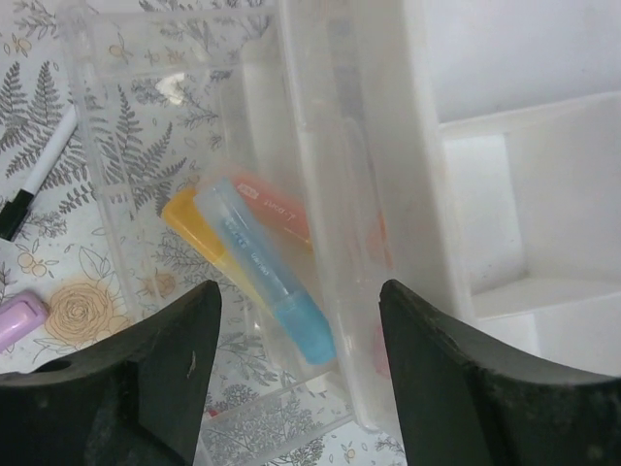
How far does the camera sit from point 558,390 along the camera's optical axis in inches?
1.76

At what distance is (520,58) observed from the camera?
178 millimetres

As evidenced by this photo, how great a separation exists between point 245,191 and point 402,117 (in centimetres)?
12.5

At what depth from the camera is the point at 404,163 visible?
13.8 cm

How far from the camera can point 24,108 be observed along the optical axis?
275mm

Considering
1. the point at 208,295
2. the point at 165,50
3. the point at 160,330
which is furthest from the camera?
the point at 165,50

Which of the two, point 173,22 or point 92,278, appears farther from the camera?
point 173,22

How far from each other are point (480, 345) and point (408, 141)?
0.071 meters

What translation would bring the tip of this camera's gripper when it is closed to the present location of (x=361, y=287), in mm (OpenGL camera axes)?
(29, -7, -59)

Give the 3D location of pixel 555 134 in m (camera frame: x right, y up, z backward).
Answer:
(0.089, 0.036, -0.153)

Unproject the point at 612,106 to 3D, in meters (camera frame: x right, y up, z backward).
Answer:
(0.098, 0.041, -0.137)

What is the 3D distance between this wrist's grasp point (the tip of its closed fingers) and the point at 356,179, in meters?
0.077

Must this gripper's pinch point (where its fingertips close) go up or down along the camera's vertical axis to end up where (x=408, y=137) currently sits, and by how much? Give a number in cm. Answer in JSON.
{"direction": "up", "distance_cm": 5.0}

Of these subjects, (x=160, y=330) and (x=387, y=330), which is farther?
(x=387, y=330)

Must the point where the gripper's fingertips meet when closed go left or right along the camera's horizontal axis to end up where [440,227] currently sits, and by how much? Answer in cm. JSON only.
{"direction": "right", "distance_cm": 4.4}

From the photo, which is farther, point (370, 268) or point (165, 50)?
point (165, 50)

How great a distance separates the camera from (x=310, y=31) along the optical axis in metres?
0.206

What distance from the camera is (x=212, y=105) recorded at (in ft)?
1.079

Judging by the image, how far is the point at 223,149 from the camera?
331 millimetres

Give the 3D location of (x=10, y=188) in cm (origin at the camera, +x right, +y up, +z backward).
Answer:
(-19.7, 2.9, -26.9)

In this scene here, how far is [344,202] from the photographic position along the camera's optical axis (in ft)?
0.677

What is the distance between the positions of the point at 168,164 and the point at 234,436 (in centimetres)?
21.5

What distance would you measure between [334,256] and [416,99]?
0.097 metres

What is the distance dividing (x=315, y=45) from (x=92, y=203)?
19.0cm

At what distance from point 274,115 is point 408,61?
0.152 meters

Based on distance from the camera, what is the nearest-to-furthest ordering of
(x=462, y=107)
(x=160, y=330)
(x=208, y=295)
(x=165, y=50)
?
(x=160, y=330), (x=208, y=295), (x=462, y=107), (x=165, y=50)

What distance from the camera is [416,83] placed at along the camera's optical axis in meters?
0.129
